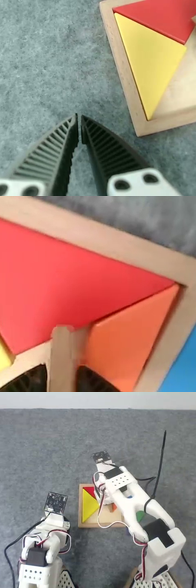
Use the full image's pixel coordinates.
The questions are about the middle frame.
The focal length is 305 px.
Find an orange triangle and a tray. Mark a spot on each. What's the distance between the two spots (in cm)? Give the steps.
Orange triangle: at (124, 340), depth: about 12.2 cm
Tray: at (52, 215), depth: about 10.7 cm
Difference in the image plane: about 5.3 cm
Depth difference = 12.2 - 10.7 = 1.5 cm
Distance = sqrt(difference in the image plane^2 + depth difference^2) = sqrt(5.3^2 + 1.5^2) = 5.5 cm
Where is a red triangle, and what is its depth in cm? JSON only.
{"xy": [39, 272], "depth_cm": 11.4}
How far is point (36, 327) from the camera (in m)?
0.121
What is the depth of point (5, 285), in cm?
11.6
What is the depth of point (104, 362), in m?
0.126
